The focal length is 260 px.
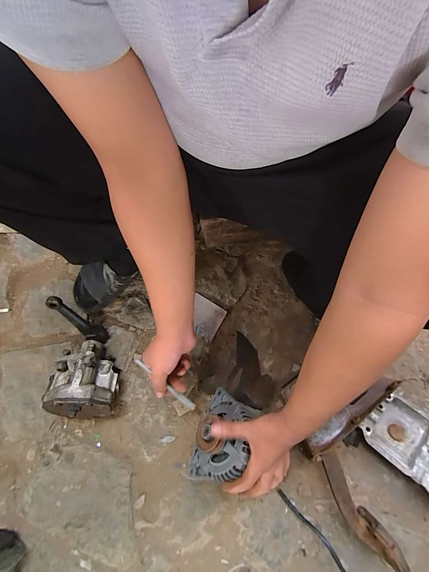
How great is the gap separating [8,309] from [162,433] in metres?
0.50

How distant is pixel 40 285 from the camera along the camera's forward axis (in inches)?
27.43

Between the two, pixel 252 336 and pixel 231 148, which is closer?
pixel 231 148

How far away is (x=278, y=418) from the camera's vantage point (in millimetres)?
413

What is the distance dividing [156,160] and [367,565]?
80.6 cm

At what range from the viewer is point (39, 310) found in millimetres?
677

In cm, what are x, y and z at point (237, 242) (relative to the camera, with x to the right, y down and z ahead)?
(6.0, -11.4, 69.1)

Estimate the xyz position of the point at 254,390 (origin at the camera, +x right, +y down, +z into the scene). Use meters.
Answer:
(0.088, 0.227, 0.573)

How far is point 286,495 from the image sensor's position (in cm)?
56.7

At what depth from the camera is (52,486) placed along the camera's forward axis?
0.56 m

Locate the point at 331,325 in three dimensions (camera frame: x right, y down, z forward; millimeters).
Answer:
(137, 46, 310)

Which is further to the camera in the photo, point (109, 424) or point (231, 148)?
point (109, 424)

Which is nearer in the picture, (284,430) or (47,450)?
(284,430)

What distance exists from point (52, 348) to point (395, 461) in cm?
79.8

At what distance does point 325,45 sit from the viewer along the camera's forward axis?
0.629 feet

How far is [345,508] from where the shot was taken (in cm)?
50.2

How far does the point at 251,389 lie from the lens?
574 millimetres

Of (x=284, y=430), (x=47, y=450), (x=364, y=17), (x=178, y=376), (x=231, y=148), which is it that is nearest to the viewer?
(x=364, y=17)

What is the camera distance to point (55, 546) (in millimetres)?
530

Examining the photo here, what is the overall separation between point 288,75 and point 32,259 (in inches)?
29.71

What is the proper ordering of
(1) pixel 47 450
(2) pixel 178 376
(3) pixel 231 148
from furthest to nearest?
(1) pixel 47 450 > (2) pixel 178 376 > (3) pixel 231 148

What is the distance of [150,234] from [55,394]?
1.314ft

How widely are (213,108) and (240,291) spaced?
1.605 feet
